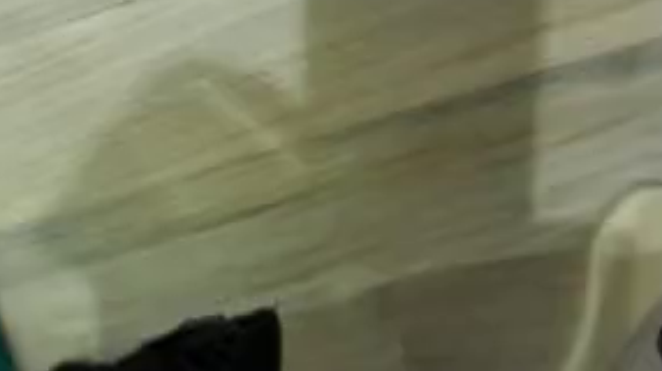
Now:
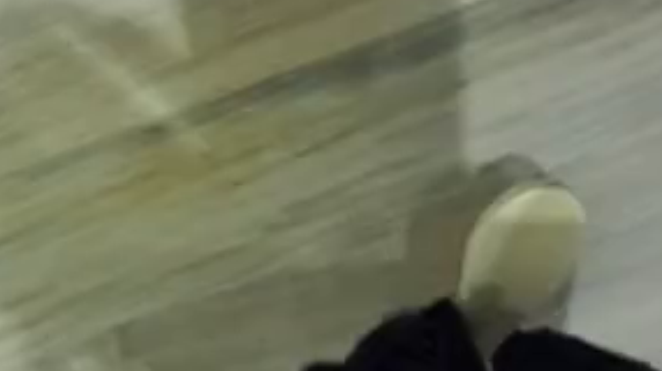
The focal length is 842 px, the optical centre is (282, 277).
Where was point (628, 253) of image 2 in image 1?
out of view
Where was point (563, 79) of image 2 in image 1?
out of view
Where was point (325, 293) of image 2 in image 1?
[570, 275]
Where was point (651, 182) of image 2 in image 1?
out of view
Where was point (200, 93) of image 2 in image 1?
[482, 80]
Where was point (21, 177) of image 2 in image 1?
[318, 144]
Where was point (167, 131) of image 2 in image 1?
[449, 112]
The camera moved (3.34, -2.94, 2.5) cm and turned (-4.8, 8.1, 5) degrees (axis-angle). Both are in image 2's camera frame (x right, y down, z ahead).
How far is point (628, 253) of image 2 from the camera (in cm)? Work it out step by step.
Match in image 1: out of view, so can't triangulate
Estimated depth ≈ 22.1 cm
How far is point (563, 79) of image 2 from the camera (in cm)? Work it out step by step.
Match in image 1: out of view, so can't triangulate
Estimated depth ≈ 19.8 cm
